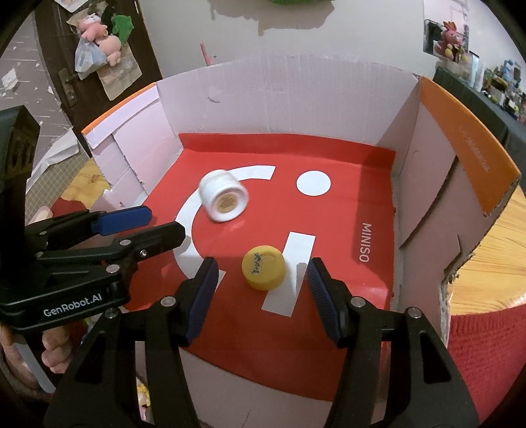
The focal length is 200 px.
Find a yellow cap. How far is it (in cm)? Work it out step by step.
Location: (264, 267)
Endpoints: (242, 273), (285, 263)
Span in the image = √((285 − 242)² + (273 − 263)²) = 44 px
Actual span ≈ 2.9 cm
Distance from the camera = focal length × actual span / span in the image = 200 × 2.9 / 44 = 13.2 cm
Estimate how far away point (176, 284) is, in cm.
14.0
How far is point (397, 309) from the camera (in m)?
0.101
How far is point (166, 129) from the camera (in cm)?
22.6
